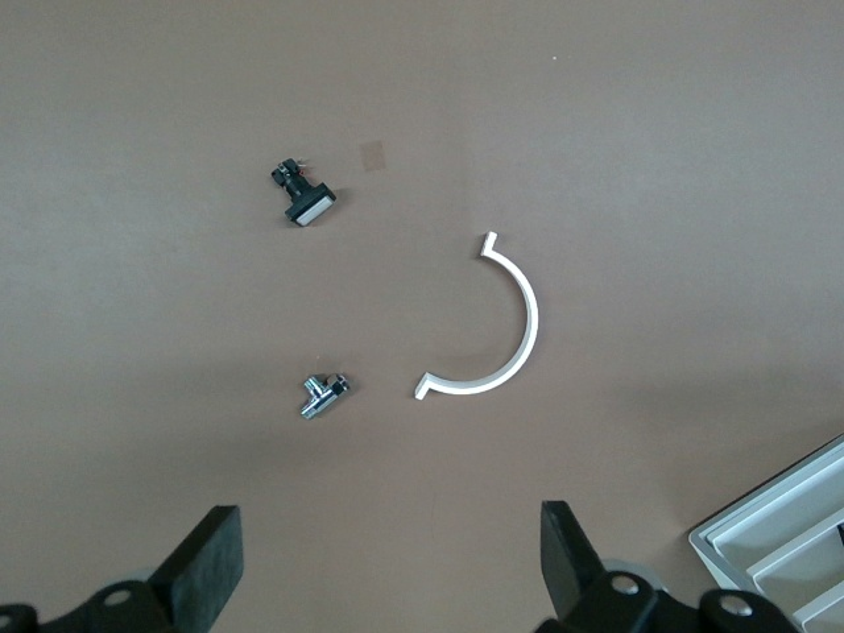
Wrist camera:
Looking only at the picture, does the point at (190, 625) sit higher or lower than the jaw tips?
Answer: lower
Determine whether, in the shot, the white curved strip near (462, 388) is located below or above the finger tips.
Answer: above
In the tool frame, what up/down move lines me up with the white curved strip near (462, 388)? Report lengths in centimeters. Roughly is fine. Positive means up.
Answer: -4
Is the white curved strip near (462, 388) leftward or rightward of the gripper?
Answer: right
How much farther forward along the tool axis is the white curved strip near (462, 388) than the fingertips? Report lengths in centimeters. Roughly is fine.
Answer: 39
